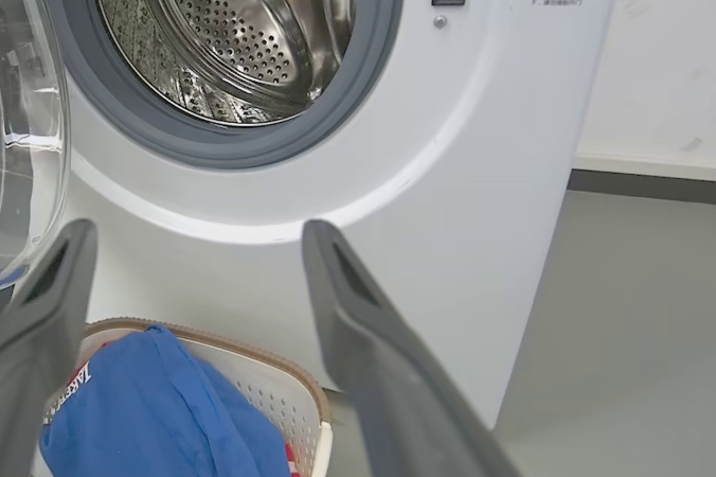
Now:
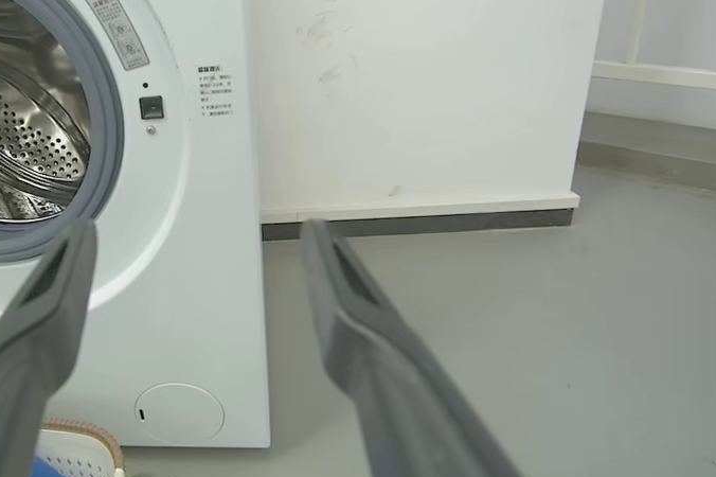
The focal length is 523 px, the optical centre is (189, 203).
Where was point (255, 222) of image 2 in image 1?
[566, 162]
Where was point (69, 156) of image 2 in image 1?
[280, 57]
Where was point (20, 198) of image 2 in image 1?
[222, 100]
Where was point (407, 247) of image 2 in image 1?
[689, 217]
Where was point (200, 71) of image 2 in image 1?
out of view
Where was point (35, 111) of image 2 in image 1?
[250, 2]
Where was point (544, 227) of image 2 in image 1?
out of view
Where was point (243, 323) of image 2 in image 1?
[502, 288]
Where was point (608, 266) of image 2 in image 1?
out of view
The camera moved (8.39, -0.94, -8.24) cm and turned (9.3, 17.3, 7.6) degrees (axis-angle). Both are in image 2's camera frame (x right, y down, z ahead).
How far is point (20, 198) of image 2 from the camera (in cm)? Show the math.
In image 1: (222, 100)
Lens distortion: small
With the camera's turn undone = (222, 100) rotated by (-9.3, -17.3, -7.6) degrees = (54, 192)
Shift in x = 54 − 20 = 34 px
Pixels from centre = 54 − 189 = -135 px
Depth = (focal length × move right − pixels from centre × move ahead) / shift = (523 × 8.39 − (-135) × (-8.24)) / 34 = (4387.97 − 1112.4) / 34 = 3275.57 / 34 = 96.3 cm
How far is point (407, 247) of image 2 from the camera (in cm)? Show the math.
In image 1: (689, 217)
Lens distortion: too large to triangulate
Depth by eye ≈ 112.4 cm
